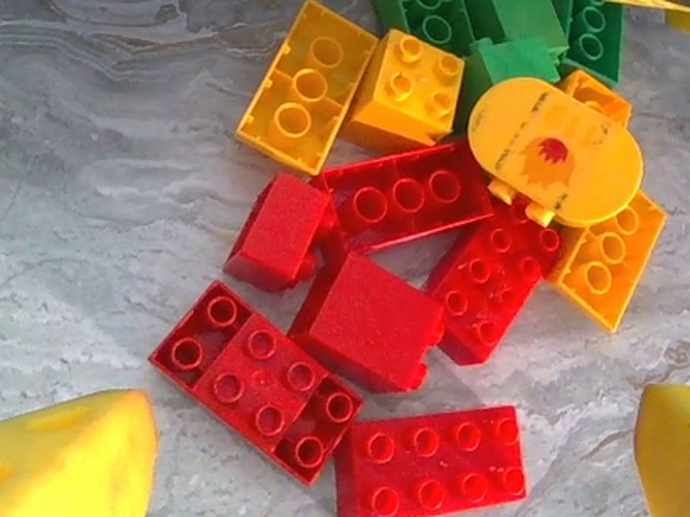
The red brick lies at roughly 9 in from the camera.
